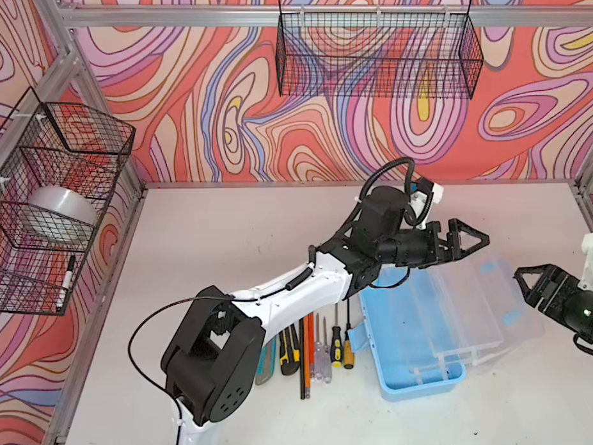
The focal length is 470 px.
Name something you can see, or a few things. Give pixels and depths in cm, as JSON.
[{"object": "grey tape roll", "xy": [55, 214], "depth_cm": 70.7}]
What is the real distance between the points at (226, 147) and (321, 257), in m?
0.651
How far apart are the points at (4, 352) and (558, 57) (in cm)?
121.4
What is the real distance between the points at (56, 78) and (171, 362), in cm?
66.6
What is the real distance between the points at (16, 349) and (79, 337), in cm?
18.9
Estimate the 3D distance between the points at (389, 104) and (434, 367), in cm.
61.7
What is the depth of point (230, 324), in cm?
54.4
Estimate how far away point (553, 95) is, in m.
1.099
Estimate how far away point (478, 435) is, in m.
0.837
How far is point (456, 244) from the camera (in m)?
0.722
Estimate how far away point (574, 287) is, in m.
0.648
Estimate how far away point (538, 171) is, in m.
1.277
